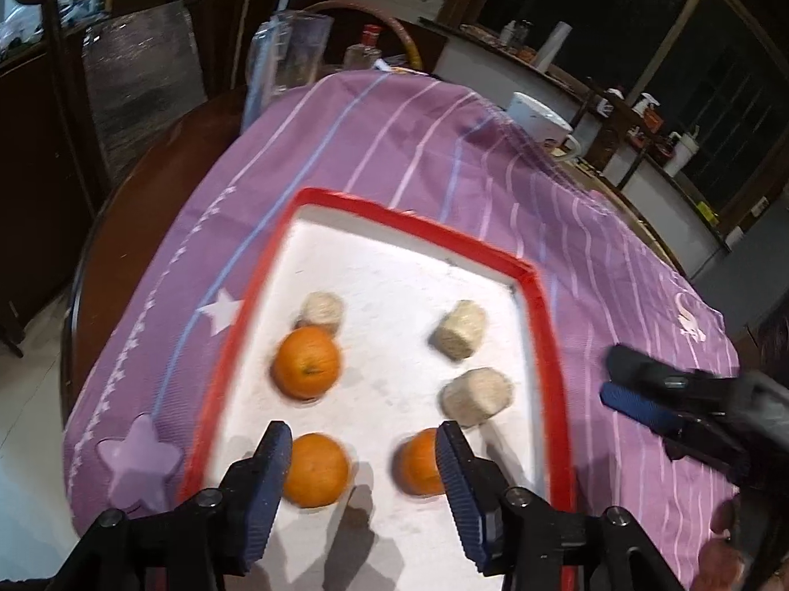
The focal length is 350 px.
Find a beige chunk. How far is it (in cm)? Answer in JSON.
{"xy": [478, 395], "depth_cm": 18.6}
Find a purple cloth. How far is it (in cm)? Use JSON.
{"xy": [421, 145], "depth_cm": 33.0}
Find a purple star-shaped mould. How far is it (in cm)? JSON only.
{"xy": [142, 462], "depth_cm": 15.6}
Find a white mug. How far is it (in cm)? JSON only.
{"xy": [538, 120], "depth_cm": 37.3}
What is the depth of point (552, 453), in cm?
19.6
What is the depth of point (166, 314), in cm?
19.4
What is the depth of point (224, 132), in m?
0.348
